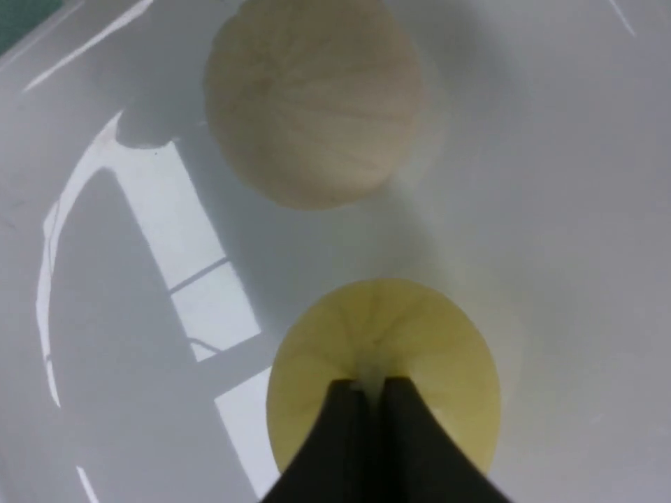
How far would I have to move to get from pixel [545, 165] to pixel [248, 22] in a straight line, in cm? 7.6
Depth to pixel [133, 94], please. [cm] 19.2
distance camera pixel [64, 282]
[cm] 20.6
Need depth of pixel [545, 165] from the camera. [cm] 15.2
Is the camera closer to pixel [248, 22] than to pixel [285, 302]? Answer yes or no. yes
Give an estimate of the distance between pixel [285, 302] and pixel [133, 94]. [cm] 7.8
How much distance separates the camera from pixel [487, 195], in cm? 15.8
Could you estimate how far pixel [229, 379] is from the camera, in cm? 18.9
